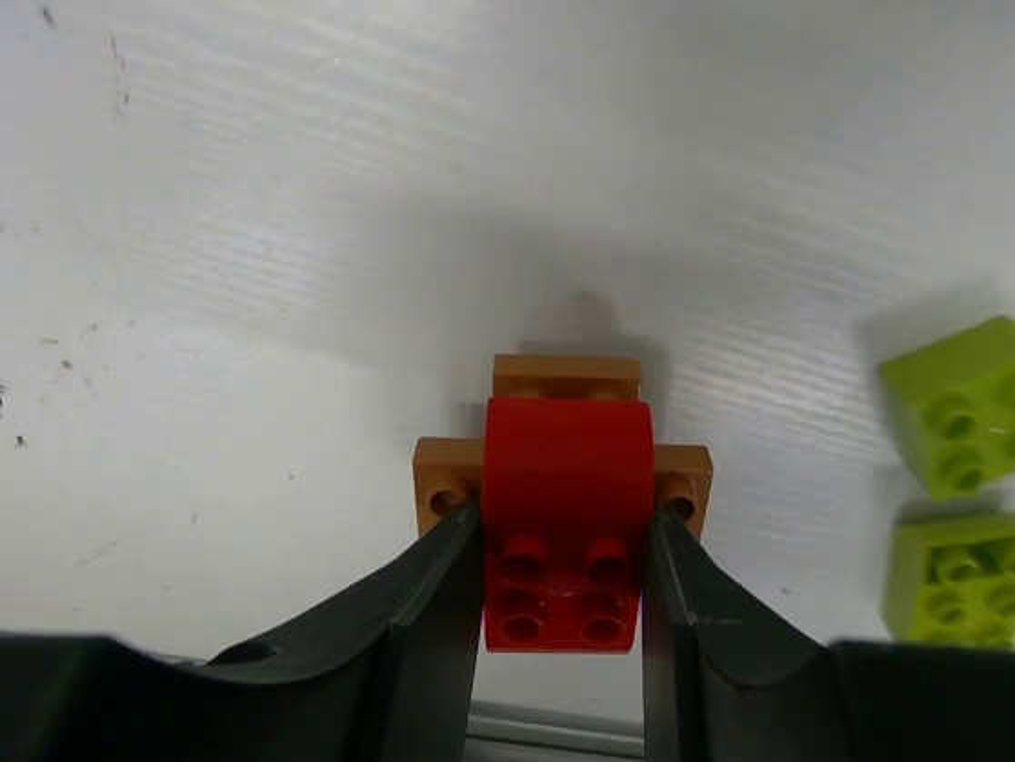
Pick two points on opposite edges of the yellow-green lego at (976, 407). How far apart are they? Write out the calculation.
Physical size ~ 3.5 cm
Endpoints: (949, 337), (1002, 474)
Apparent size = sqrt((1002 - 949)**2 + (474 - 337)**2) = 147 px
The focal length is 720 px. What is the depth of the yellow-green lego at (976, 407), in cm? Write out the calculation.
Depth = focal length * physical size / apparent size = 720 * 3.5 / 147 = 17.1 cm
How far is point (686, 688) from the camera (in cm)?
7.2
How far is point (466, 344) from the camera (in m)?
0.166
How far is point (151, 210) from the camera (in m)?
0.146
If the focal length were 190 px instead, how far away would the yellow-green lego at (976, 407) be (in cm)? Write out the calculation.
Depth = focal length * physical size / apparent size = 190 * 3.5 / 147 = 4.5 cm
